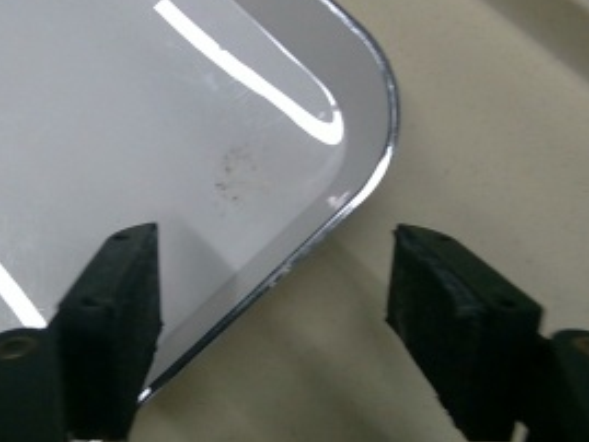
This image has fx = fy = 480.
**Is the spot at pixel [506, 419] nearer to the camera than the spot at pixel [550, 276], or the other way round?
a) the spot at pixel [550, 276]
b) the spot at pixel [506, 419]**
b

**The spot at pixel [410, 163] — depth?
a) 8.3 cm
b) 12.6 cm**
b

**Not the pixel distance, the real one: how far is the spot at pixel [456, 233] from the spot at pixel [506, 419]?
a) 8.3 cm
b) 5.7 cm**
b

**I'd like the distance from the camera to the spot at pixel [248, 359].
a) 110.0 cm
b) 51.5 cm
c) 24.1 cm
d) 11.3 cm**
d

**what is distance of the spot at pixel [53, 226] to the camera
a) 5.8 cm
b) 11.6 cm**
b

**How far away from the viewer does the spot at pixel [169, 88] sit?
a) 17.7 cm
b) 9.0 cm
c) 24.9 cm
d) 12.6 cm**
d

